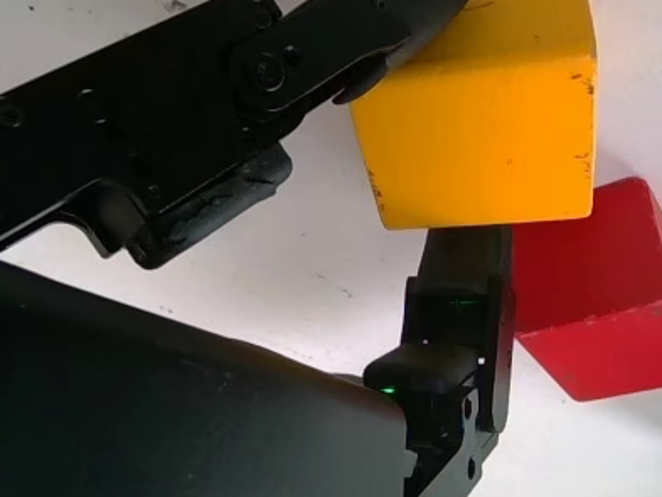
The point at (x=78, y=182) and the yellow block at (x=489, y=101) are 8 cm apart.
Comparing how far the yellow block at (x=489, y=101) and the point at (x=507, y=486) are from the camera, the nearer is the yellow block at (x=489, y=101).
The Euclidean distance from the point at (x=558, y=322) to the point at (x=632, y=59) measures 7 cm.
